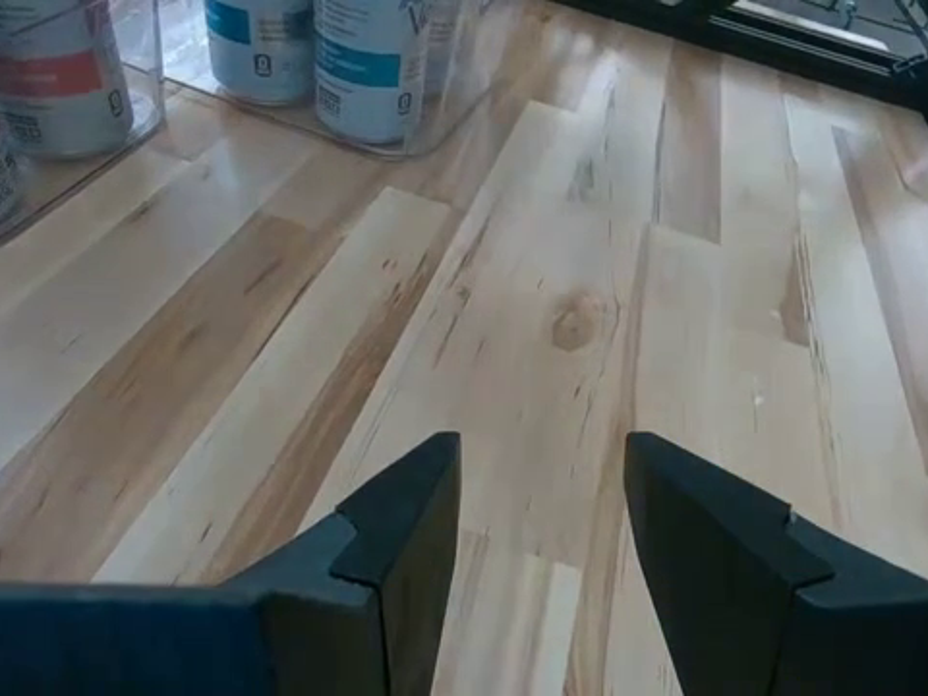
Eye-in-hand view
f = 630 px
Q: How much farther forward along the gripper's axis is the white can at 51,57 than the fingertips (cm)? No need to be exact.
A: around 18 centimeters
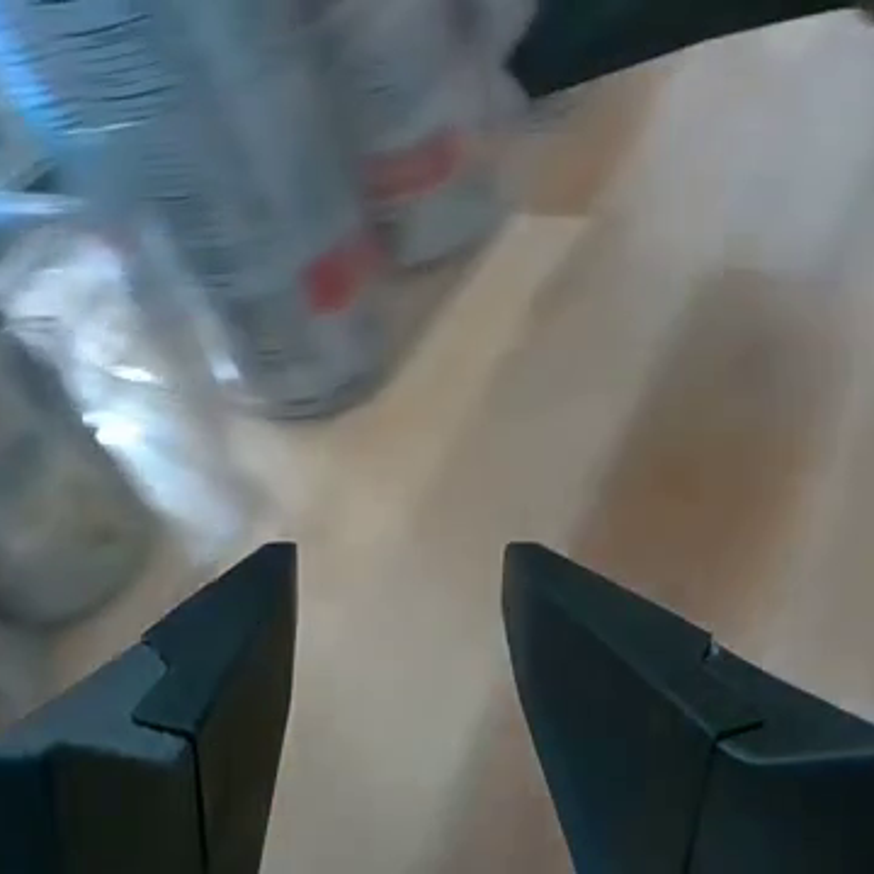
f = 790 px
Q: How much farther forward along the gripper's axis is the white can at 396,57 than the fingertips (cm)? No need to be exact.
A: around 16 centimeters
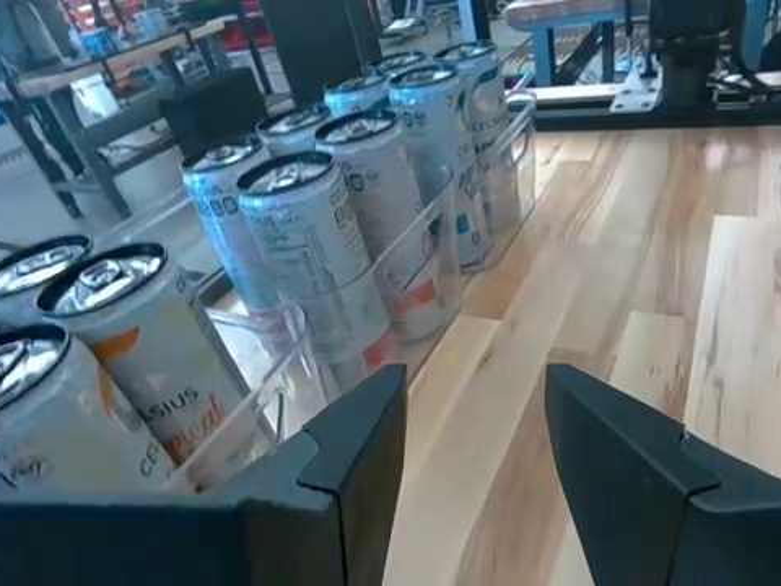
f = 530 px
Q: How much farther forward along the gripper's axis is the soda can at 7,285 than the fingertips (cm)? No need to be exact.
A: around 12 centimeters
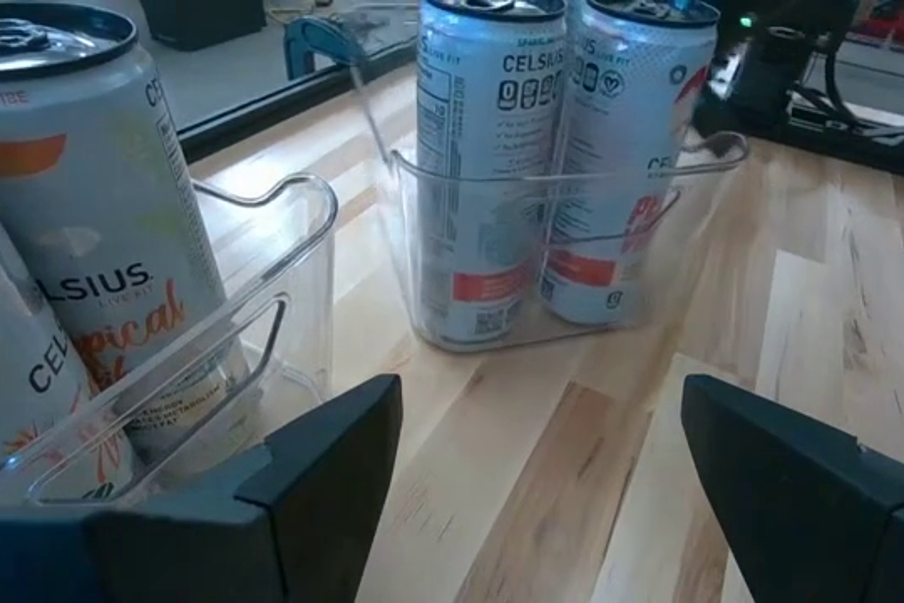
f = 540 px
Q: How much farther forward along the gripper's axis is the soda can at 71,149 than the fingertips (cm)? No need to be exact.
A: around 4 centimeters
